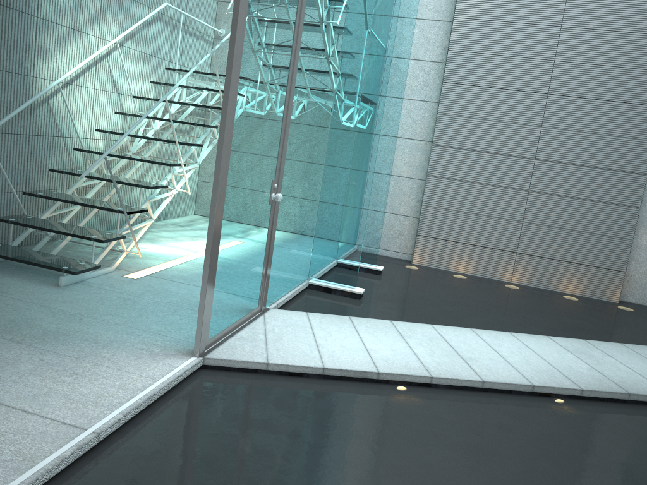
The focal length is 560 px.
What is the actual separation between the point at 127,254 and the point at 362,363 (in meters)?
2.31

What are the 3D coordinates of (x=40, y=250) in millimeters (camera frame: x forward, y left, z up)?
(4034, 2037, -197)

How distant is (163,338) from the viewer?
108 inches

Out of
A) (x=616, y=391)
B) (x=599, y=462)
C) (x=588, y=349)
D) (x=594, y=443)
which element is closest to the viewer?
(x=599, y=462)

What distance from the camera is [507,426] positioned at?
2.47 m

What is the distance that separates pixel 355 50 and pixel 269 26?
143cm

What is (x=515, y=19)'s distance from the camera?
5318 millimetres

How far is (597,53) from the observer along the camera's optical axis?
517 cm

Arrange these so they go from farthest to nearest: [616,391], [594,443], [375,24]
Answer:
1. [375,24]
2. [616,391]
3. [594,443]

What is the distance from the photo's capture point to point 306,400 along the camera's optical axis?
244 centimetres

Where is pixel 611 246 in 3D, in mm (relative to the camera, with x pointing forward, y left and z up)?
(5306, -2733, -223)

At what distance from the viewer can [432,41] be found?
225 inches

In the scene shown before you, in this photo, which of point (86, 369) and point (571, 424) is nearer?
point (86, 369)

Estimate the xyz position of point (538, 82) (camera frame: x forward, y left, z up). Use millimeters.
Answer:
(5321, -2044, 1337)

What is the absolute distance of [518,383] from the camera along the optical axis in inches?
111

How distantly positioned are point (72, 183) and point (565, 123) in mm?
4417

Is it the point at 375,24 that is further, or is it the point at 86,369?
the point at 375,24

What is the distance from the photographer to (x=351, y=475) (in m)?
1.93

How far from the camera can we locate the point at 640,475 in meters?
2.22

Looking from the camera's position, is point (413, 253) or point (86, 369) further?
point (413, 253)

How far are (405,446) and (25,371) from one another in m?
1.52

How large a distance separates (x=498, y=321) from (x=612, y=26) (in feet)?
9.96

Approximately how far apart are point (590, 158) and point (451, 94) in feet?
4.73
